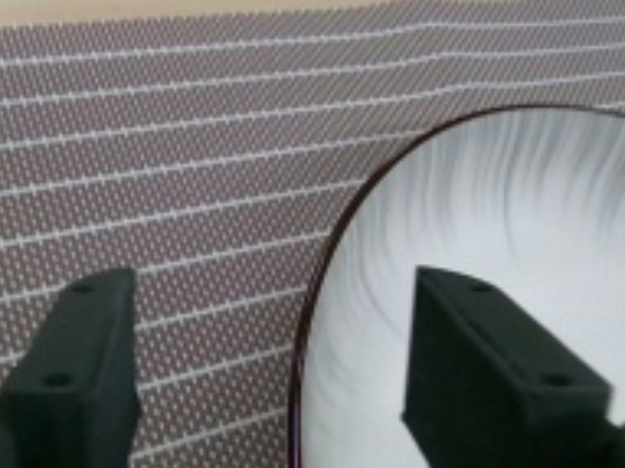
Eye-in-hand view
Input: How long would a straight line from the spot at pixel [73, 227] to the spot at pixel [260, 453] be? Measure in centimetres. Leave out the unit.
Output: 6
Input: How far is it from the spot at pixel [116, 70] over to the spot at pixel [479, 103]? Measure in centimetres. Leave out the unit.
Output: 11
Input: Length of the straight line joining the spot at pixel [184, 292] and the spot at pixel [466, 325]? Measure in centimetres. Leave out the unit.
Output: 8
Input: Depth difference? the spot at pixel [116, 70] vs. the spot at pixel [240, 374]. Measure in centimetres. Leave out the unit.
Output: 3
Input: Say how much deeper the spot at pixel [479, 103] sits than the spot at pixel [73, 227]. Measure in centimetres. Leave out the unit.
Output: 8
